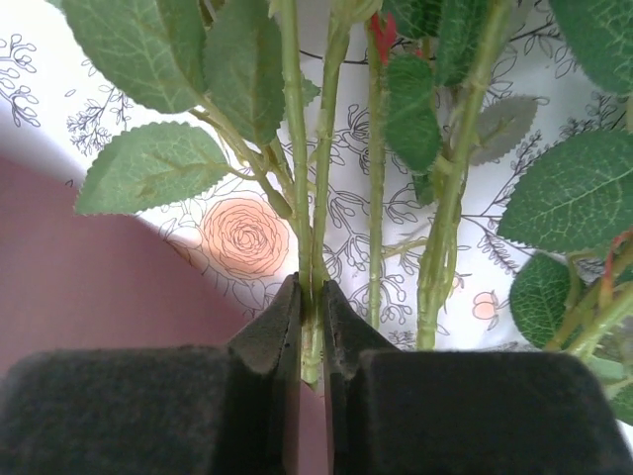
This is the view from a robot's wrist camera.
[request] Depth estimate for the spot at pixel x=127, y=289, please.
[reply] about 17.9 cm
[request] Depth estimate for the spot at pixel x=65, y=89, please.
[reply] about 15.3 cm
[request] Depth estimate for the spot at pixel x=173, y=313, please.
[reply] about 18.3 cm
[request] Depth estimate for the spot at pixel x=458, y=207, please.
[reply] about 14.9 cm
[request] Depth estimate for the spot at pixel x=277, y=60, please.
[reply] about 11.0 cm
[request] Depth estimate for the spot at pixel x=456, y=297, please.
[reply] about 16.6 cm
